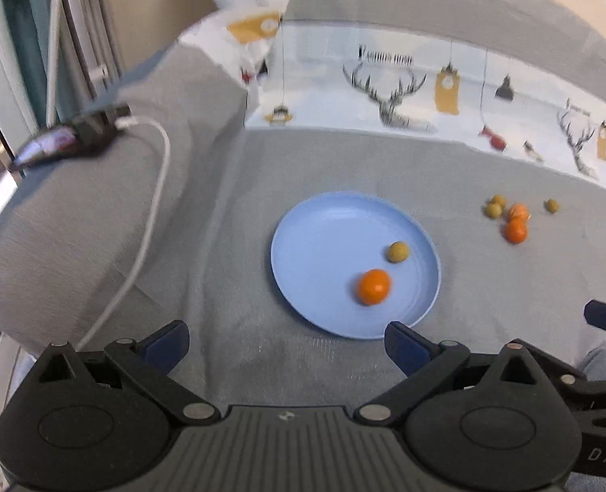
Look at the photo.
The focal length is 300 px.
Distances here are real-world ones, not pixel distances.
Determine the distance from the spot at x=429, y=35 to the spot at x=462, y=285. They're about 52.5 centimetres apart.
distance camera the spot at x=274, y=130 Approximately 50.9 centimetres.
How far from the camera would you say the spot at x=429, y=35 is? Close to 48.3 centimetres.
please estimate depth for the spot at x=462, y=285 I'd estimate 32.8 centimetres.
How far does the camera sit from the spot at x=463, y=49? 48.8 centimetres or so.
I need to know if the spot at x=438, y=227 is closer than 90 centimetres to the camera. Yes
